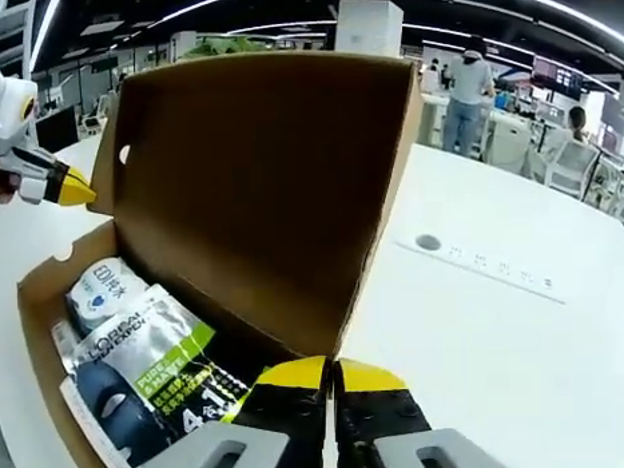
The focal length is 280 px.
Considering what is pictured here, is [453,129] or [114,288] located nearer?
[114,288]

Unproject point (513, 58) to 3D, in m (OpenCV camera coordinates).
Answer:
(4.264, -3.773, 4.005)

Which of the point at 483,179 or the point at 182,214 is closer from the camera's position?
the point at 182,214

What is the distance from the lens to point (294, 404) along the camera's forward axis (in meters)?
0.075

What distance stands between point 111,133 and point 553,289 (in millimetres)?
605

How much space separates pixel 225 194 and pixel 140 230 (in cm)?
13.2

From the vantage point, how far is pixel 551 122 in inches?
81.60

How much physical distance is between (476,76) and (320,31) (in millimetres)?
4439

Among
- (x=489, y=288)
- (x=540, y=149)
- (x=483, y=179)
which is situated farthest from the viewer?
(x=540, y=149)

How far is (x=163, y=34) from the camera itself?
461.2 centimetres

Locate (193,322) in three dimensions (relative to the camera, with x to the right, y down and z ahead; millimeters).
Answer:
(-91, 68, 195)

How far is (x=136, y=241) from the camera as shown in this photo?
23.9cm

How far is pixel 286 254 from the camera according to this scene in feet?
0.466

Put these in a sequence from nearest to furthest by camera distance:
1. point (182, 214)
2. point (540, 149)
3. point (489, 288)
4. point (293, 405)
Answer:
1. point (293, 405)
2. point (182, 214)
3. point (489, 288)
4. point (540, 149)

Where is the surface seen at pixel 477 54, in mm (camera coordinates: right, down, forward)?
(1439, -1590, 1799)

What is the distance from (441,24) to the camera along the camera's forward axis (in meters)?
4.441

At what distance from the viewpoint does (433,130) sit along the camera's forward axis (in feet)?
9.711

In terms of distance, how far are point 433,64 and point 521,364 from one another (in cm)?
648.2

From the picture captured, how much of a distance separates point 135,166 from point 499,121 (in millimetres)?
3125

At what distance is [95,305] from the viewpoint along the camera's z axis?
194mm

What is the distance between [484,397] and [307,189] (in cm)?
25.0

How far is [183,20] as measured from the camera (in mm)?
4425

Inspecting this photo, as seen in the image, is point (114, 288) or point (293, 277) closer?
point (293, 277)
